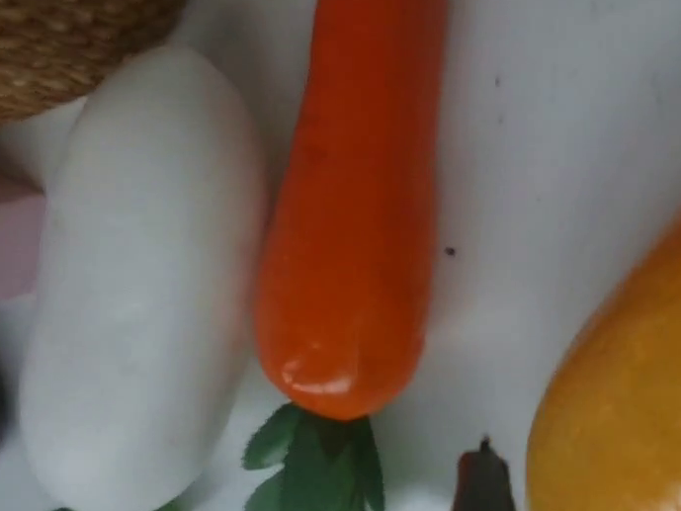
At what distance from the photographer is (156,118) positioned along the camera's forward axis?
0.703 feet

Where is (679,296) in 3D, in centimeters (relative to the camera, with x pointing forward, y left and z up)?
(15.2, -5.8, -0.7)

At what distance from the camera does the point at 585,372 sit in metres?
0.167

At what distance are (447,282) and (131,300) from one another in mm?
81

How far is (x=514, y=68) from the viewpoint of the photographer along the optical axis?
0.218m

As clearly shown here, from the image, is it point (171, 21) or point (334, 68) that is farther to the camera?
point (171, 21)

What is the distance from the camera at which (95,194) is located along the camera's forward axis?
22.0cm

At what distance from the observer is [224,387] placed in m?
0.237

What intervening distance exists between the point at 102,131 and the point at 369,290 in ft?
0.244

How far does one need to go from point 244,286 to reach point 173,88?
0.050 m

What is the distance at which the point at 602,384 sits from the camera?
162 millimetres

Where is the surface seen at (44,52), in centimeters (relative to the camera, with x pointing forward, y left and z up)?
(22.5, 7.1, 4.9)

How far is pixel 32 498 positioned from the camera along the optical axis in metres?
0.347

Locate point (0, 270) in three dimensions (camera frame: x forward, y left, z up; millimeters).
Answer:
(292, 108, -5)

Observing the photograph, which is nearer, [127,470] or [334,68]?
[334,68]

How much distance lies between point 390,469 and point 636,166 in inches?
4.38

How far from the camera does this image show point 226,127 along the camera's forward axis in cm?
21.7

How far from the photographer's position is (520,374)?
0.231m

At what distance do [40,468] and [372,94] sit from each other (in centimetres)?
13.6

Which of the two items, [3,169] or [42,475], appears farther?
[3,169]

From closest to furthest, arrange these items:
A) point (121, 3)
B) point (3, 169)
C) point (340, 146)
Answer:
point (340, 146) → point (121, 3) → point (3, 169)

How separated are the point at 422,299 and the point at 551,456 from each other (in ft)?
0.183

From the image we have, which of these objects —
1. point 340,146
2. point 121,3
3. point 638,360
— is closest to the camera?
point 638,360
